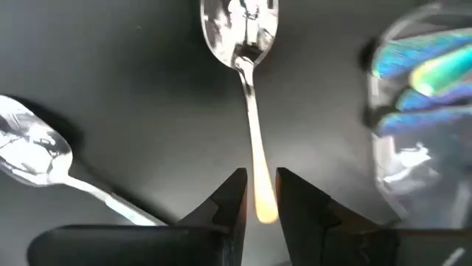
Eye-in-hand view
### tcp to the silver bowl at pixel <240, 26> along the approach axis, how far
Estimated 27 millimetres.

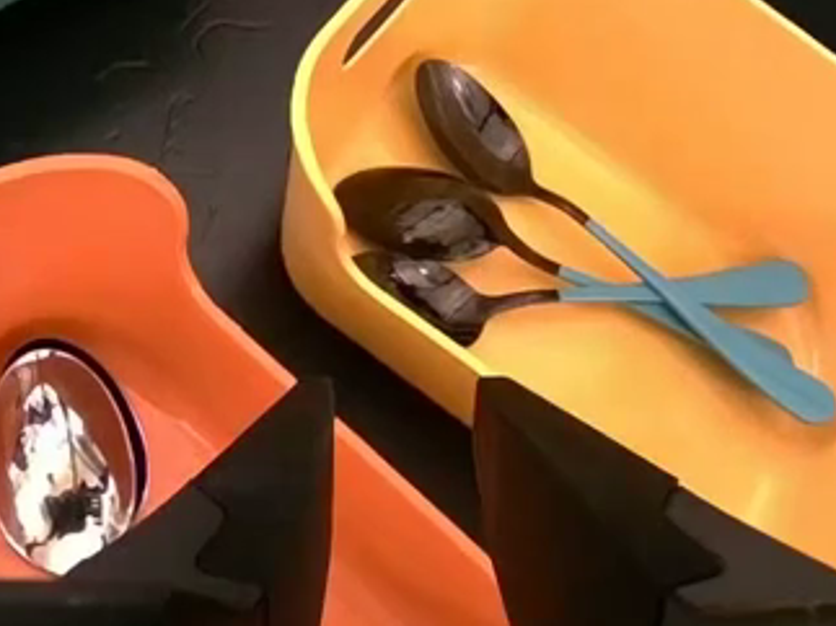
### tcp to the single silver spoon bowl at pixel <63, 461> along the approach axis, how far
Estimated 72 millimetres.

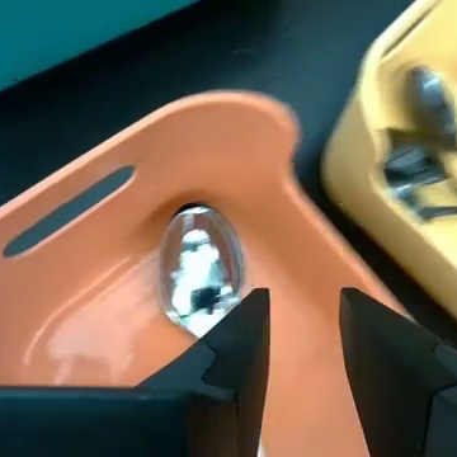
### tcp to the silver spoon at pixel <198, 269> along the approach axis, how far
Estimated 59 millimetres.

